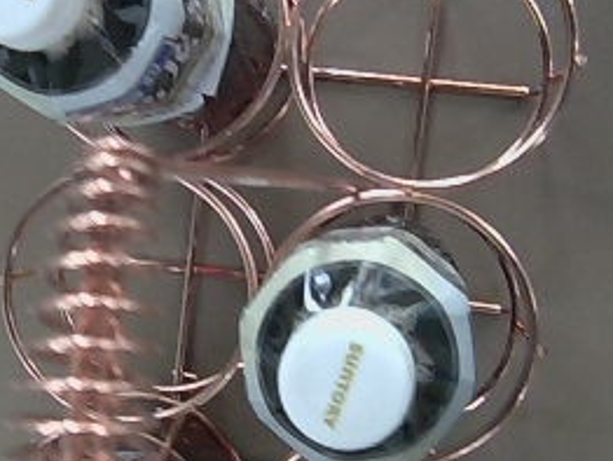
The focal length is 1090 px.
From the lens, the surface at (164, 331) is about 0.47 m away.
For the surface at (253, 80) versus the surface at (354, 1), the deeper object is the surface at (354, 1).
The camera's distance to the surface at (611, 291) comes out to 0.45 m.
